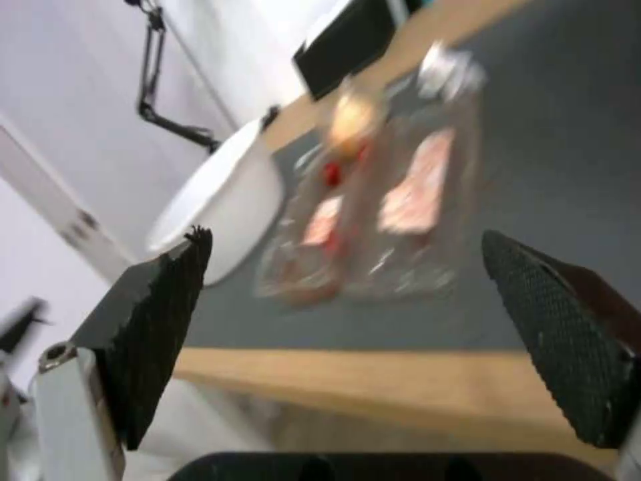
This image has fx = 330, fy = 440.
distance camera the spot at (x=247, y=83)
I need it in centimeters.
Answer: Depth: 101.4 centimeters.
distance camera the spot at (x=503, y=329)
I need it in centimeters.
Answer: The spot at (x=503, y=329) sits about 19.5 centimeters away.
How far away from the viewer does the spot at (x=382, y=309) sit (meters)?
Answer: Roughly 0.265 meters.
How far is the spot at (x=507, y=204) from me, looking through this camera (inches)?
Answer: 9.8 inches from the camera.
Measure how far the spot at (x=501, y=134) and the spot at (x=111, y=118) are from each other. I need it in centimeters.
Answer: ~123.8 centimeters
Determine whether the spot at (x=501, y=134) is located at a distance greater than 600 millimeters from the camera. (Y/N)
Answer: N
